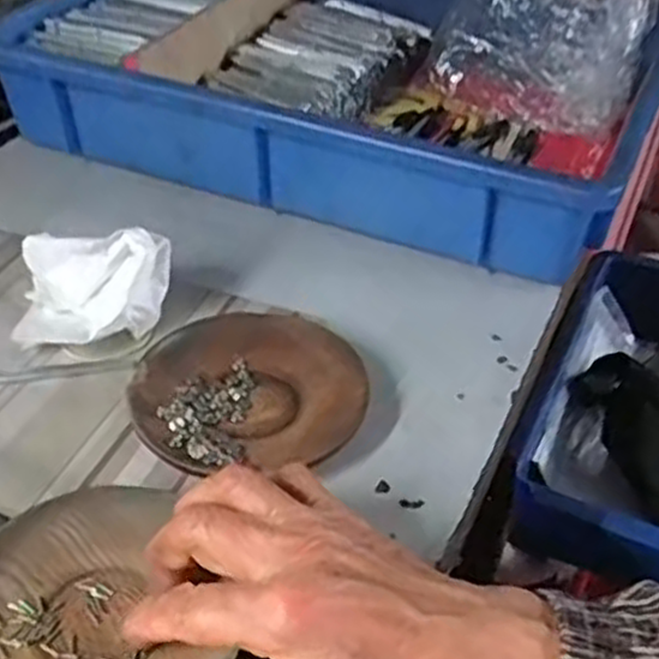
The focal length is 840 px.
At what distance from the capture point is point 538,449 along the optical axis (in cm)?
58.5

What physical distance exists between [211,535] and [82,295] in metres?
0.227

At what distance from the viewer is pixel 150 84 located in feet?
1.780

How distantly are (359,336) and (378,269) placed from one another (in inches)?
2.68

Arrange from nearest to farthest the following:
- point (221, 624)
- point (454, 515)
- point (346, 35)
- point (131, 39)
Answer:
1. point (221, 624)
2. point (454, 515)
3. point (131, 39)
4. point (346, 35)

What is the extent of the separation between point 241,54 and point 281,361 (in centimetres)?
31.5

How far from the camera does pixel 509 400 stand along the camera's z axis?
1.446ft

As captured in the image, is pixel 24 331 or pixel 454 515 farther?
pixel 24 331

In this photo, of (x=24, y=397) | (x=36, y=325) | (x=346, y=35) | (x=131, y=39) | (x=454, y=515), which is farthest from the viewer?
(x=346, y=35)

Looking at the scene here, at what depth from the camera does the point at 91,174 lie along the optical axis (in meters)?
0.600

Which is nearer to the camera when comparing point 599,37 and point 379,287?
point 379,287

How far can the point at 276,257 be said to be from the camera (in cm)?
54.0

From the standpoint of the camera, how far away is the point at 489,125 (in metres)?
0.670

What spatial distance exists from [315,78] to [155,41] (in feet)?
0.389

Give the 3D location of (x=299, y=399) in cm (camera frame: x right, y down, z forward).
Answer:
(-1.5, 3.6, 43.1)

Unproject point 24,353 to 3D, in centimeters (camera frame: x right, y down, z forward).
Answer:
(-16.3, 1.4, 45.7)

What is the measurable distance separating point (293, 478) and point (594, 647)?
129mm

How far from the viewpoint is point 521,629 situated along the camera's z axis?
0.930 feet

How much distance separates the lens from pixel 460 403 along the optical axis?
0.439m

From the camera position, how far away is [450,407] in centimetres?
43.7

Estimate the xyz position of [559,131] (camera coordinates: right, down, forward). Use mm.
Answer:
(174, -147, 648)

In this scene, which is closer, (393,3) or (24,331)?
(24,331)

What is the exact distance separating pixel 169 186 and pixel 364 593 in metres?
0.382
